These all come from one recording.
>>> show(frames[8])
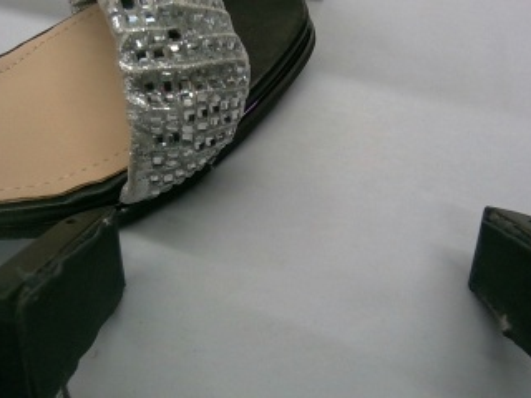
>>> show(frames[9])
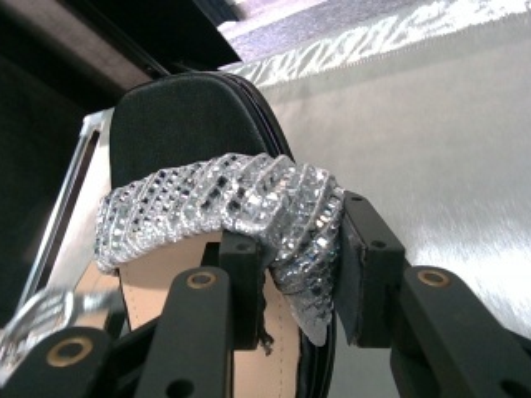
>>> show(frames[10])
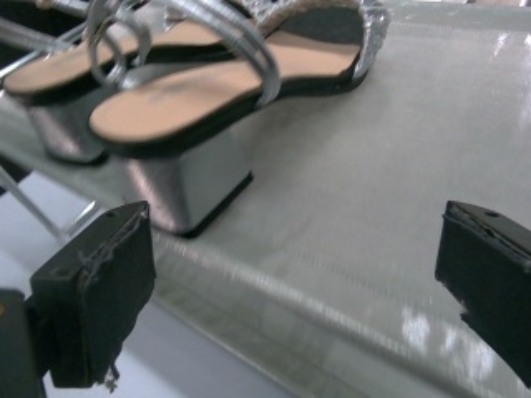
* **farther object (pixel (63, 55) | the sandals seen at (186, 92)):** Pixel (63, 55)
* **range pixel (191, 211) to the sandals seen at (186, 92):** 57 mm
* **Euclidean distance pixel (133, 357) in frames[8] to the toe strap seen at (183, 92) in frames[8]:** 67 mm
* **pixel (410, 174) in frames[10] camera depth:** 176 mm
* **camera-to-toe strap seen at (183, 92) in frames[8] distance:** 77 mm
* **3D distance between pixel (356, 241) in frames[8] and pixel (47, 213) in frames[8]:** 84 mm
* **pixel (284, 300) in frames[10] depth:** 137 mm
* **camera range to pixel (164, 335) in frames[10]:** 338 mm
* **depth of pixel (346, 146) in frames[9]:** 212 mm
